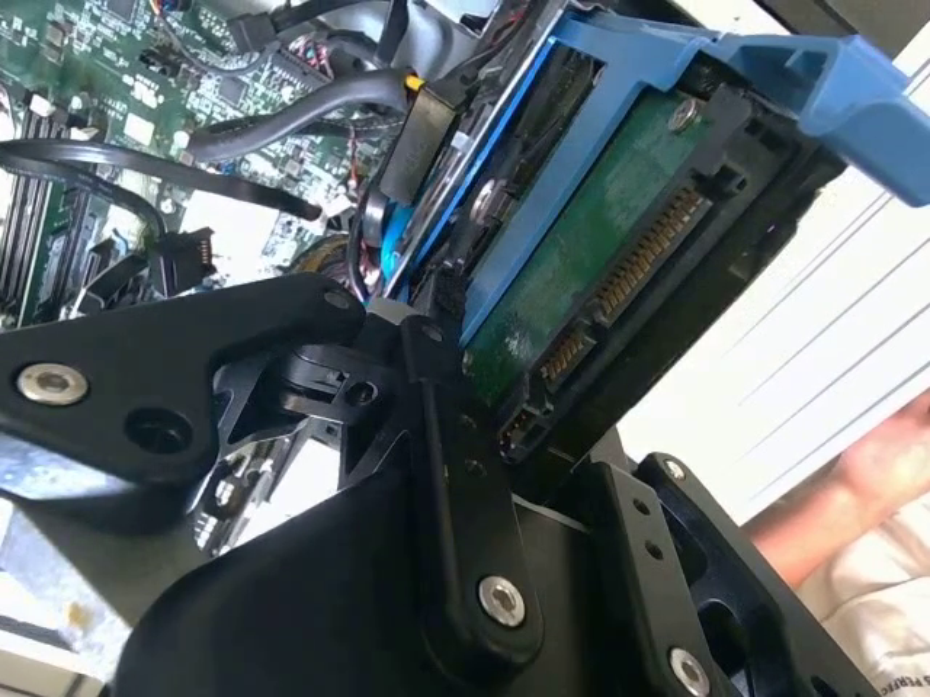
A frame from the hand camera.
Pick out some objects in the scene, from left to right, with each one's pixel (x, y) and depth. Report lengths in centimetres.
black cable: [37, 166], 17.8 cm
black cable: [58, 150], 17.9 cm
green computer motherboard: [109, 67], 28.6 cm
black cable: [164, 23], 27.4 cm
black cable: [353, 253], 25.3 cm
black cable: [359, 45], 27.2 cm
black cable: [374, 127], 29.6 cm

